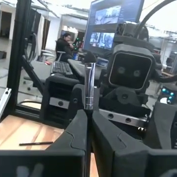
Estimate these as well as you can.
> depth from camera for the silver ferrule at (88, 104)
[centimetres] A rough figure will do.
11 cm.
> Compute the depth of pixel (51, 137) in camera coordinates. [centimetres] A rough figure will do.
53 cm.
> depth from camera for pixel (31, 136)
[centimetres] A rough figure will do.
51 cm.
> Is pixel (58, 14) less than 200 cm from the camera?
No.
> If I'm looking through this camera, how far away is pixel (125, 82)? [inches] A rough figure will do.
8 in.
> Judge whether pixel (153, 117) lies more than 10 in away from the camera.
No.
